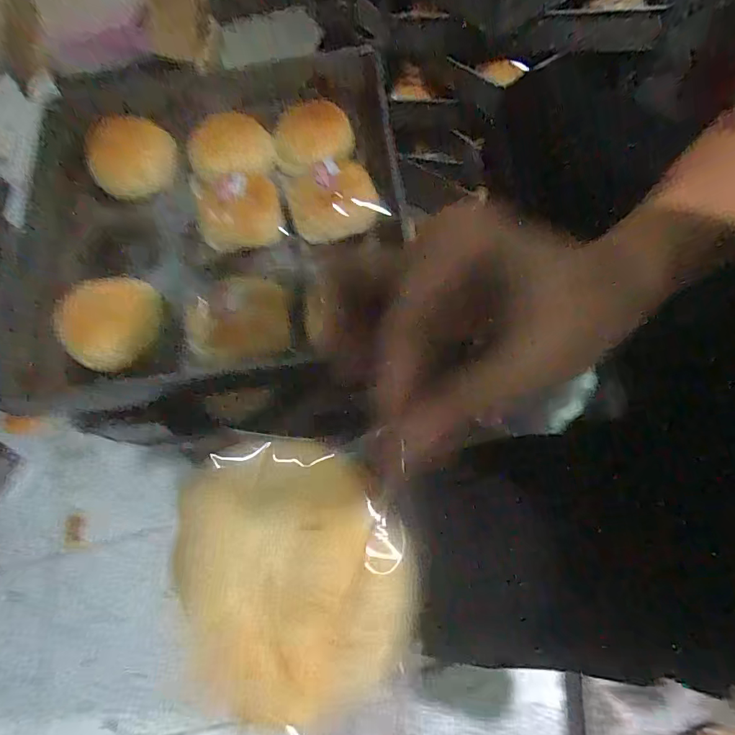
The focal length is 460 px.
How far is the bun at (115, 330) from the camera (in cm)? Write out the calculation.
Opposite edges: (52, 320), (163, 320)
Actual span ≈ 11.5 cm
Span in pixels = 163 − 52 = 111 px
Depth = focal length × actual span ÷ span in pixels = 460 × 11.5 ÷ 111 = 47.7 cm
